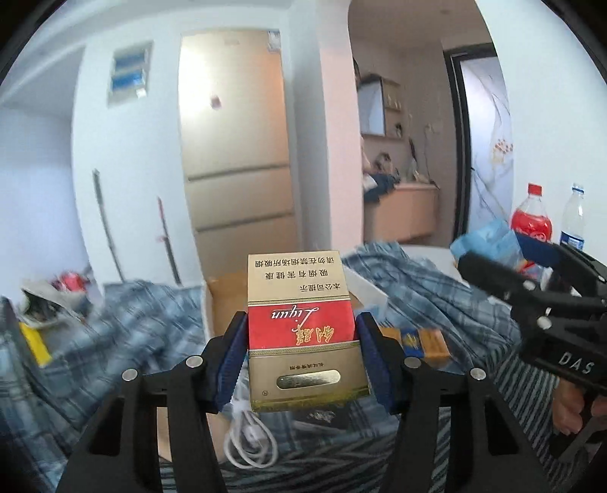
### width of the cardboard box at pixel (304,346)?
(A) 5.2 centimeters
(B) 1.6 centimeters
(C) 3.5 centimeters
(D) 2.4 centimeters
A

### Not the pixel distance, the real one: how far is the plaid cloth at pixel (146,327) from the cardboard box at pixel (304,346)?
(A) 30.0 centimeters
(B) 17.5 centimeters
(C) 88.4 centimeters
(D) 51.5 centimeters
A

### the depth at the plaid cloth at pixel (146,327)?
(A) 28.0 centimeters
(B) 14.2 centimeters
A

